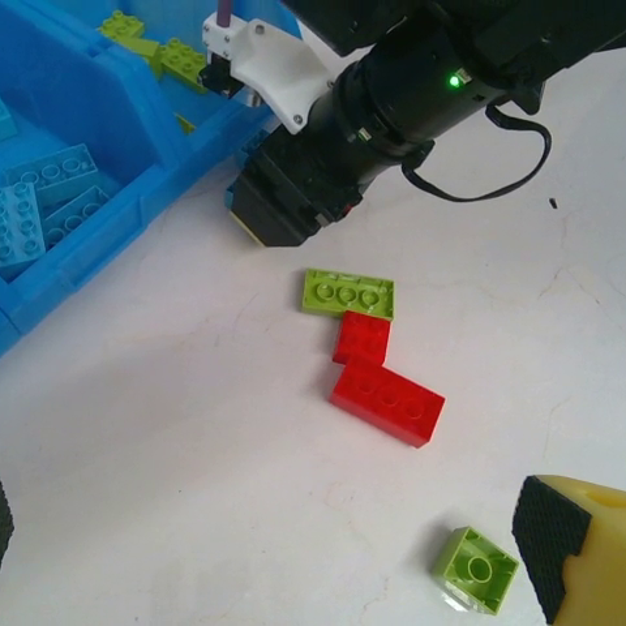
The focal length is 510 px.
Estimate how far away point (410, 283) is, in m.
0.381
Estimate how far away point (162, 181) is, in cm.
34.2
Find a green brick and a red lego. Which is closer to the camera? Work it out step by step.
Green brick: at (474, 567), depth ≈ 27.8 cm
Red lego: at (384, 398), depth ≈ 31.6 cm
Comparison: 27.8 < 31.6
Closer: green brick
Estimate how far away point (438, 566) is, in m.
0.287
